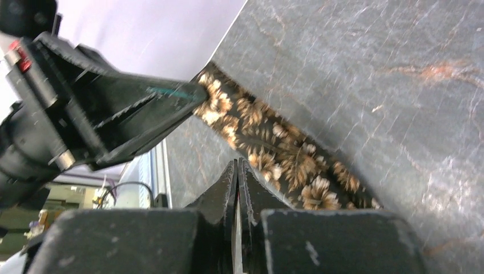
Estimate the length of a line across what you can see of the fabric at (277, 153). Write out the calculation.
Physical size: about 3.9 cm
Edges: (261, 172), (299, 130)
Apparent size = sqrt((299 - 261)^2 + (172 - 130)^2) = 57 px
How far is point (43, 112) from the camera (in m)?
0.159
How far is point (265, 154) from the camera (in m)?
0.161
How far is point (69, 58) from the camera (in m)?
0.169
